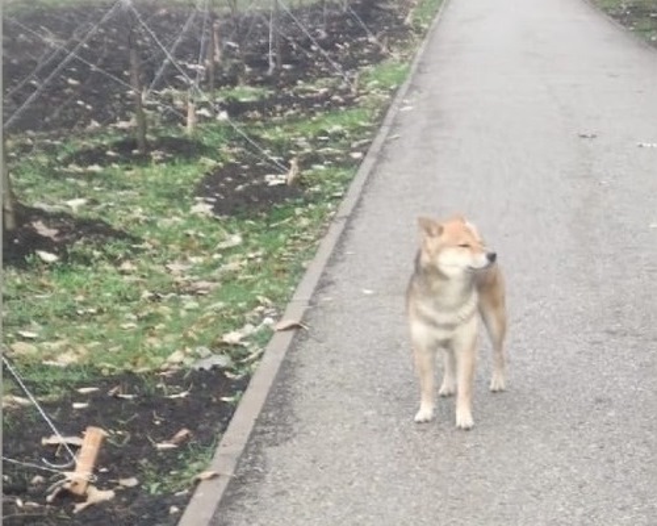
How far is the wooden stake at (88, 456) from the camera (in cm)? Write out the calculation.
Opposite edges: (96, 427), (74, 494)
Actual size ≈ 27.5 cm
Size in pixels = √((96 - 74)² + (494 - 427)²) = 71 px
Focal length ≈ 1240 px
Distance from the camera = focal length × actual size / size in pixels = 1240 × 27.5 / 71 = 480.3 cm
